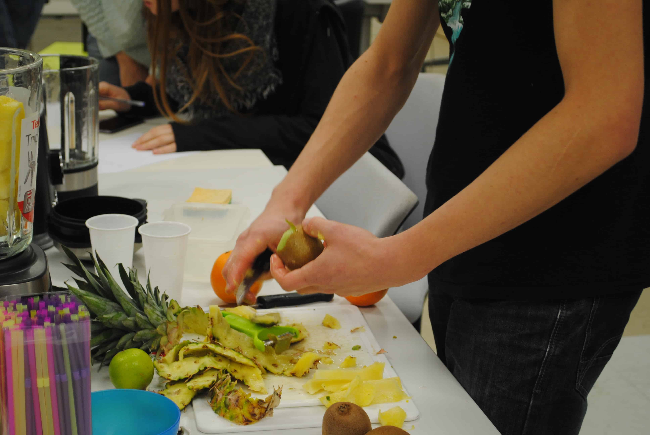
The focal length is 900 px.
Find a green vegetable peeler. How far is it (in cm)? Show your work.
Location: (262, 333)
Endpoints: (222, 315), (290, 342)
Size in pixels = sqrt((290 - 222)^2 + (342 - 315)^2) = 73 px
True size ≈ 9.3 cm
Depth = focal length * true size / size in pixels = 900 * 9.3 / 73 = 114.7 cm
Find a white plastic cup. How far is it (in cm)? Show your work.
Location: (166, 255)
Endpoints: (162, 221), (171, 298)
Size in pixels = sqrt((171 - 162)^2 + (298 - 221)^2) = 78 px
True size ≈ 10.3 cm
Depth = focal length * true size / size in pixels = 900 * 10.3 / 78 = 118.8 cm
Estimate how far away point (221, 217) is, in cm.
147.5
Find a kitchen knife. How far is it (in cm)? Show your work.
Location: (286, 300)
Endpoints: (220, 306), (333, 296)
Size in pixels = sqrt((333 - 220)^2 + (306 - 296)^2) = 113 px
True size ≈ 15.6 cm
Depth = focal length * true size / size in pixels = 900 * 15.6 / 113 = 124.2 cm
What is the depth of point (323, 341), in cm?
115.1
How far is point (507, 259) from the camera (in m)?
1.08
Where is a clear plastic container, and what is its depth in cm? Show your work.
Location: (208, 233)
Endpoints: (187, 280), (220, 204)
Size in pixels = sqrt((220 - 187)^2 + (280 - 204)^2) = 83 px
True size ≈ 13.4 cm
Depth = focal length * true size / size in pixels = 900 * 13.4 / 83 = 145.3 cm
